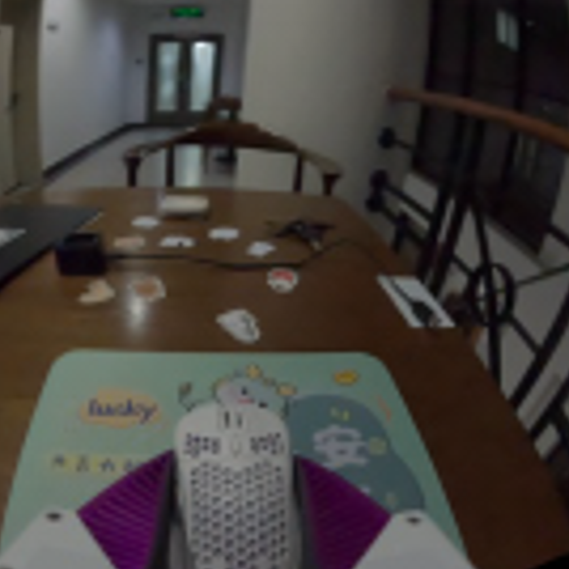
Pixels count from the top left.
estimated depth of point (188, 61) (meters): 5.769
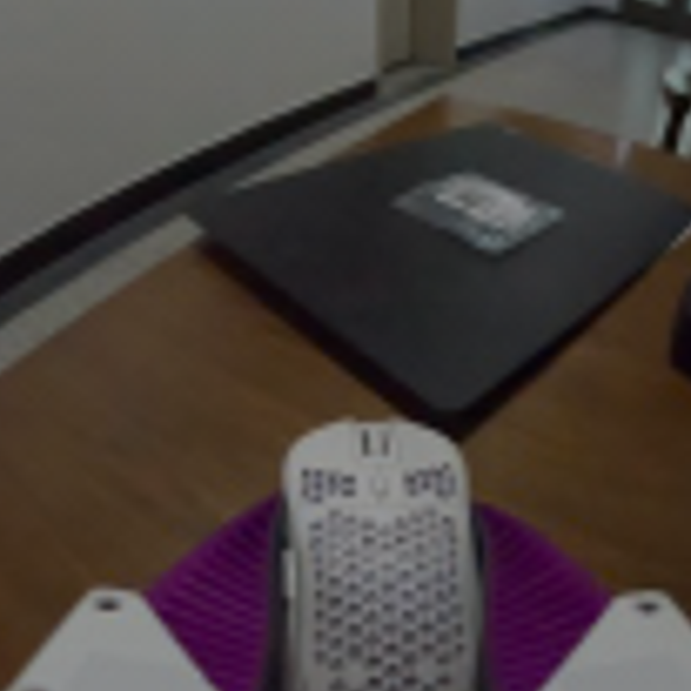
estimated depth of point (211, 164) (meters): 2.183
